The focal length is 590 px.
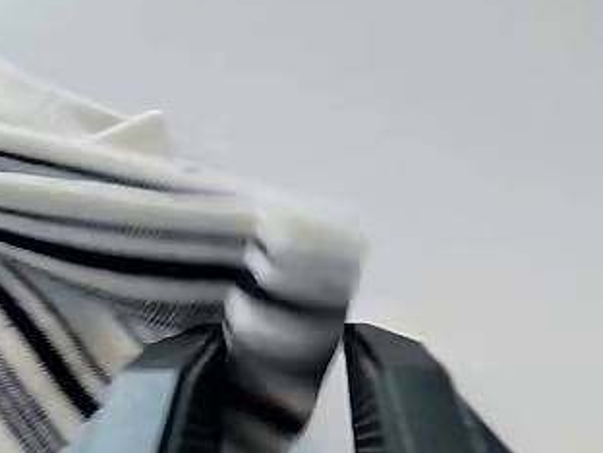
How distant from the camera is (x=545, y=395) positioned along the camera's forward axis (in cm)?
15.3

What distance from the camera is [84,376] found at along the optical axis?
0.369ft

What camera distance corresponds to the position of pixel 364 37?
216mm

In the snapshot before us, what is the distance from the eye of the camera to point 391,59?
0.702 ft

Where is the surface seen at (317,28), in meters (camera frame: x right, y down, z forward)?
(0.006, -0.067, 0.211)

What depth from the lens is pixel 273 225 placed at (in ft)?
0.281

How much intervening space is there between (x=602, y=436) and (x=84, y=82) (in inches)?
6.63

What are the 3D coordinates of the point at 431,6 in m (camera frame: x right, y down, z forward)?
(0.050, -0.083, 0.239)

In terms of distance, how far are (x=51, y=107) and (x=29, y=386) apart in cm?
7.3

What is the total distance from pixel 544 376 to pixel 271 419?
9.3 cm

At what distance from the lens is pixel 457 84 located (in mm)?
217

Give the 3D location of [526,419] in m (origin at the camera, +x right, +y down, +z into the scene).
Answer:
(0.058, 0.050, 0.147)

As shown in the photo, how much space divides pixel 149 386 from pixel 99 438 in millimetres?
10

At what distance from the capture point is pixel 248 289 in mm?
88

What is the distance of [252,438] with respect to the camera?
99 mm

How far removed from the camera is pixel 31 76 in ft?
0.516

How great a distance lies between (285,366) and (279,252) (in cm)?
1.9
